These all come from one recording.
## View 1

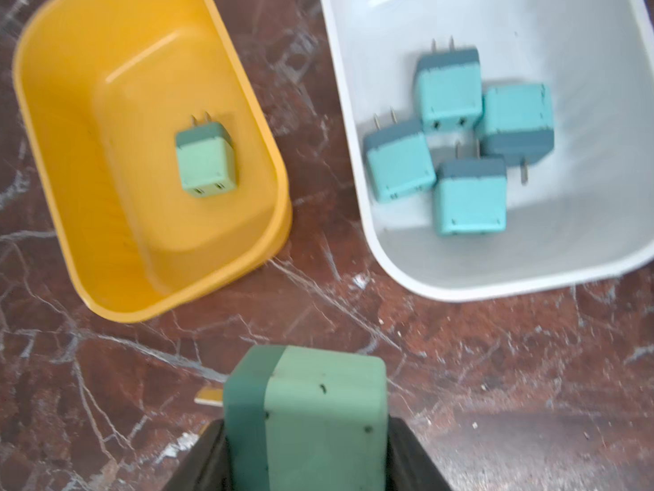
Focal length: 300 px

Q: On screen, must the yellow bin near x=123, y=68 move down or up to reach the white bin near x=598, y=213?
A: down
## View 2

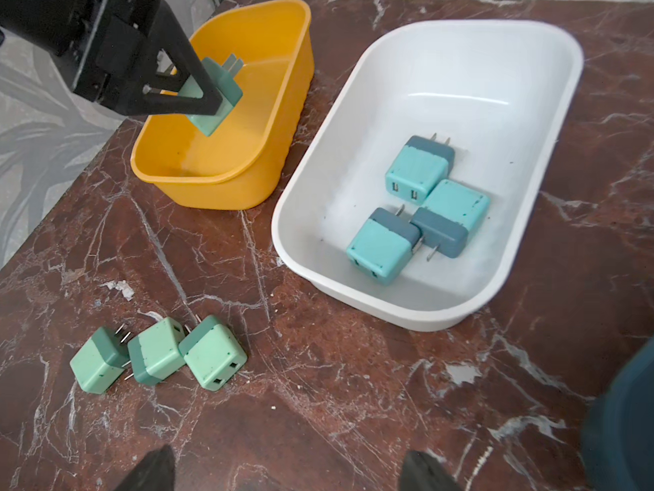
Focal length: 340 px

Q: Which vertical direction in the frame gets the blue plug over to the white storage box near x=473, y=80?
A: up
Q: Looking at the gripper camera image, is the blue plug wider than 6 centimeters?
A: no
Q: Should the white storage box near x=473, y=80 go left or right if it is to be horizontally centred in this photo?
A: left
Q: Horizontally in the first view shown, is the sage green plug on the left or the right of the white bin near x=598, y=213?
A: left
